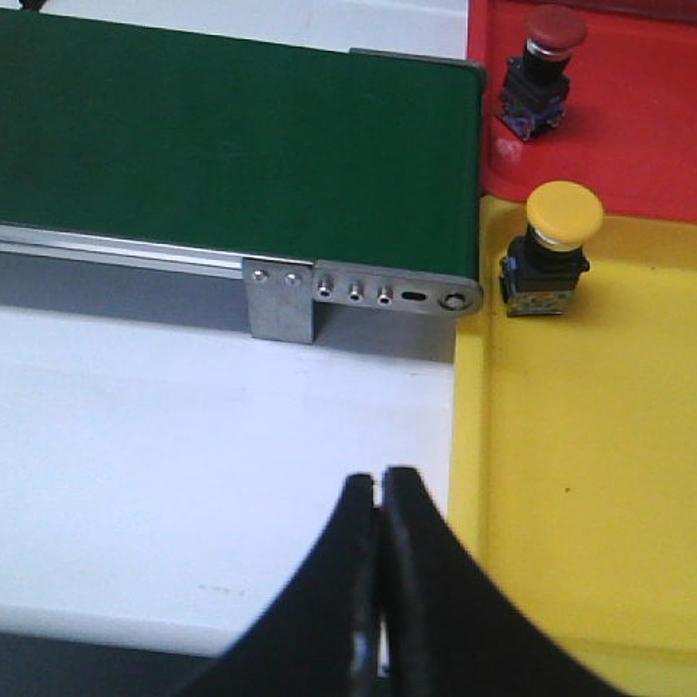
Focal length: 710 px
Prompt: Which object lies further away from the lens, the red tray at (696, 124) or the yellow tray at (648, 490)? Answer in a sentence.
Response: The farther one is the red tray.

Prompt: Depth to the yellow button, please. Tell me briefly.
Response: Depth: 0.348 m.

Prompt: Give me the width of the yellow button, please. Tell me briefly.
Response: About 0.036 m across.

